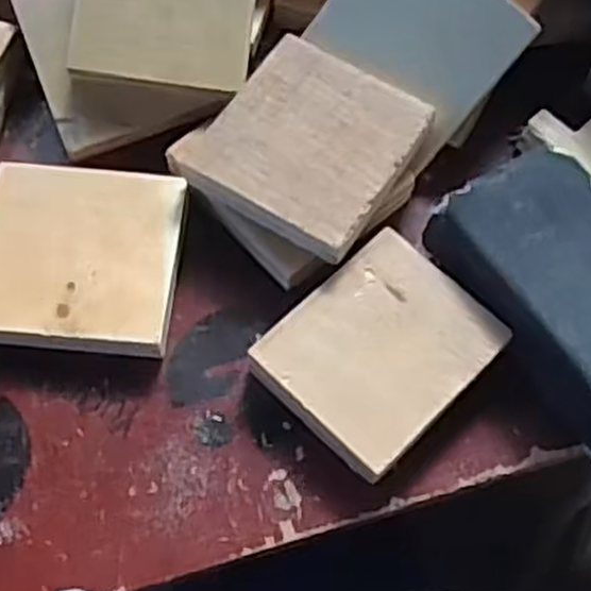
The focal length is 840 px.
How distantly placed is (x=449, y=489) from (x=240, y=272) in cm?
13.9

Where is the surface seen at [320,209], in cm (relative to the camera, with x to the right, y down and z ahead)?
(1.1, -3.8, 37.8)

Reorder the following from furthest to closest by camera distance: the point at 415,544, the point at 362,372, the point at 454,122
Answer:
1. the point at 415,544
2. the point at 454,122
3. the point at 362,372

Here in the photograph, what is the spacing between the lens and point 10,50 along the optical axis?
427 millimetres

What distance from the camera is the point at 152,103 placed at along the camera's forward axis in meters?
0.416

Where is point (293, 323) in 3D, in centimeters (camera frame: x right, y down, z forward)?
(-0.1, 1.2, 36.8)

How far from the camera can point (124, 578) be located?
339mm

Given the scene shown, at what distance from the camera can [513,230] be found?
37.5cm

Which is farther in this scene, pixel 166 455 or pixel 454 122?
pixel 454 122

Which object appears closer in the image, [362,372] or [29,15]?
[362,372]

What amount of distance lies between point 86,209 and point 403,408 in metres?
0.174

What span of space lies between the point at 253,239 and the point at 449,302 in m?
0.093

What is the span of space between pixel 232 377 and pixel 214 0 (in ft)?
0.597

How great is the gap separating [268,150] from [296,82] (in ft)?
0.134

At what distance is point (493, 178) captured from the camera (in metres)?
0.384

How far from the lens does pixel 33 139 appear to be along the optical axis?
1.426ft

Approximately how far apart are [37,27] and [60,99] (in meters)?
0.037

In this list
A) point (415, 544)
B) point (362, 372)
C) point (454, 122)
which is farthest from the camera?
point (415, 544)

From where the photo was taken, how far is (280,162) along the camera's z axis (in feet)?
1.275

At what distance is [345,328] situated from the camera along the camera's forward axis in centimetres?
36.8

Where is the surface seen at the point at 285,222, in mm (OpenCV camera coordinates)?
(-4, -32, 379)

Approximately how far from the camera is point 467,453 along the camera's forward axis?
1.204 feet
